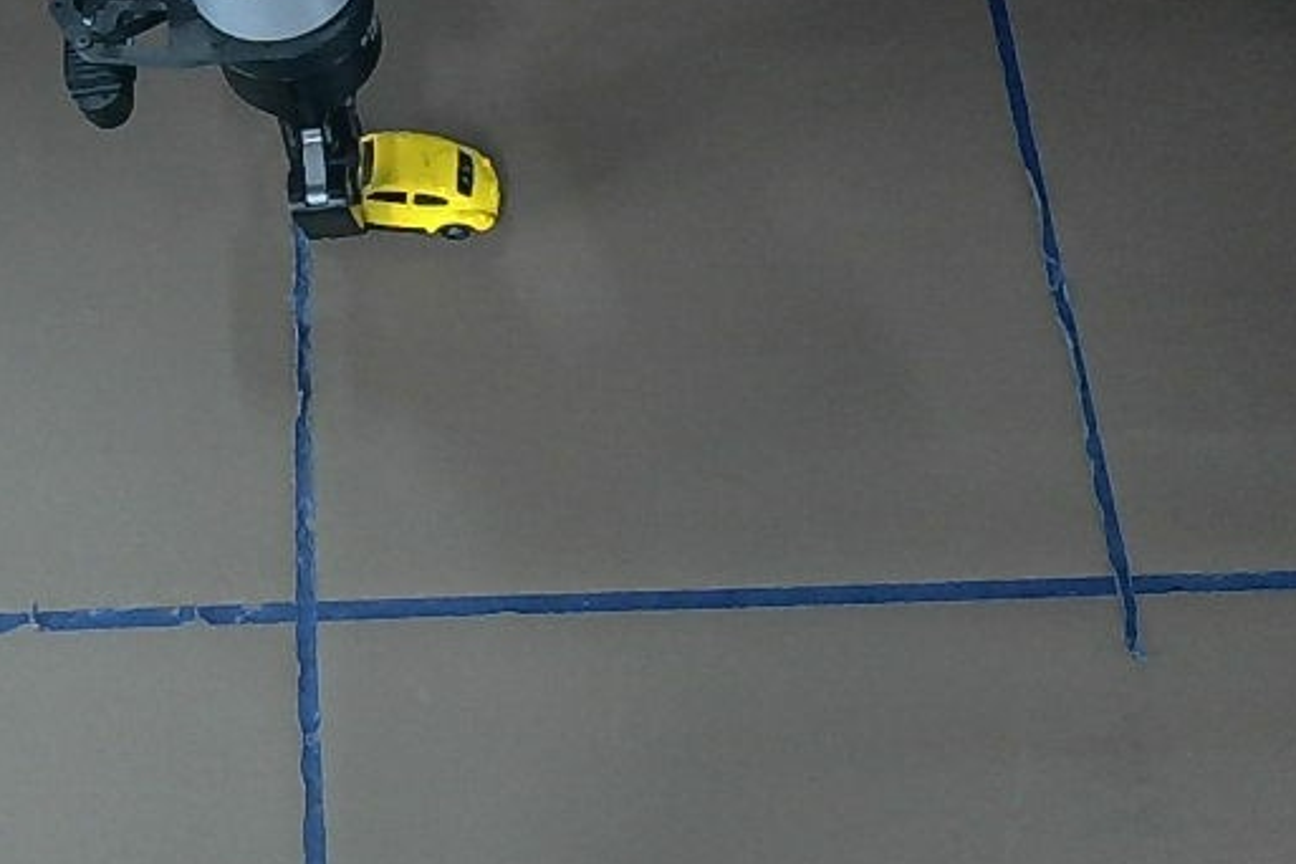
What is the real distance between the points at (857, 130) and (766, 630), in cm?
29.5
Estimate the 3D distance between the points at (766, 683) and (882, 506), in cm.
11.5
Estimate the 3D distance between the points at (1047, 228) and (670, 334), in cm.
21.7
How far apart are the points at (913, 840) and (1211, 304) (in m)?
0.34
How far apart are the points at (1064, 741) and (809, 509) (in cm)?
16.0
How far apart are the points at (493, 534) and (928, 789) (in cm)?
23.5
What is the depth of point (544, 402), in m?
0.88
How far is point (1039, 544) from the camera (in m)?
0.86
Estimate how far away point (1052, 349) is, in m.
0.91
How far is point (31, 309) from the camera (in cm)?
88.9
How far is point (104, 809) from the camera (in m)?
0.79
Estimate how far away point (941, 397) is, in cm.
89.2
